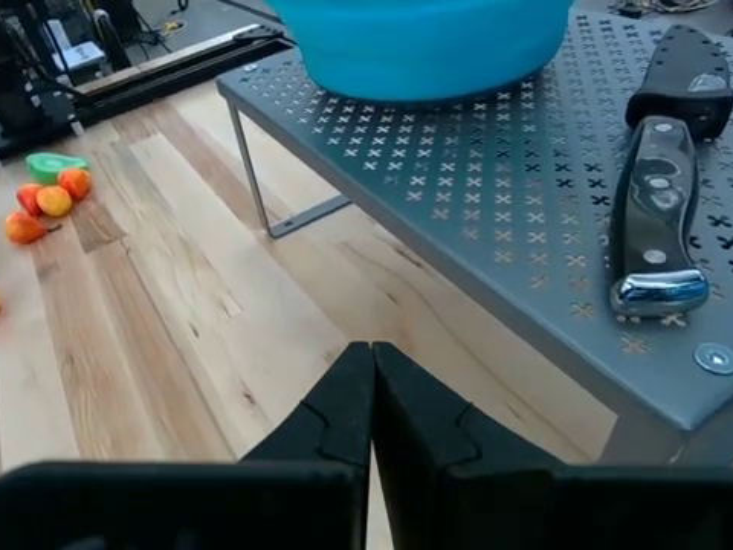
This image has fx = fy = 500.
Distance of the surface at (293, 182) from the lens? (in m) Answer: Around 0.472 meters
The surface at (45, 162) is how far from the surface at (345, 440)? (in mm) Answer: Around 580 millimeters
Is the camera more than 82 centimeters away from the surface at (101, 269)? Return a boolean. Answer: False
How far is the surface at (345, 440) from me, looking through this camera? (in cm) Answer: Around 6.2 centimeters
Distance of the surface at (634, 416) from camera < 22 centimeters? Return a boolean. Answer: True
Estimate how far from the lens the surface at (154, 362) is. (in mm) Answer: Around 327 millimeters
